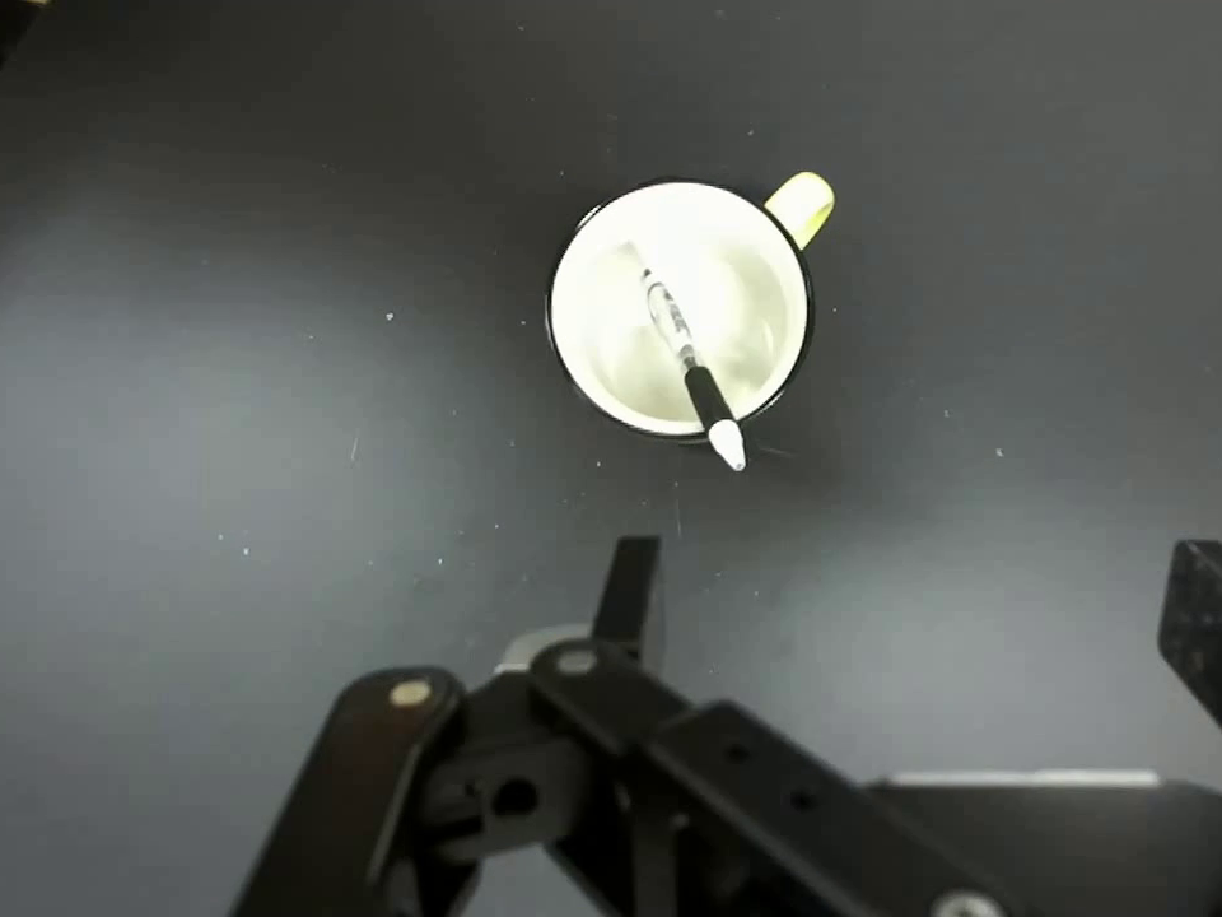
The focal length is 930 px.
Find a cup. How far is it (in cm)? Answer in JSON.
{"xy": [719, 240], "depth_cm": 34.0}
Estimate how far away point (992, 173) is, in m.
0.43
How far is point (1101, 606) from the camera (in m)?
0.42
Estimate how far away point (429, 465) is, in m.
0.41
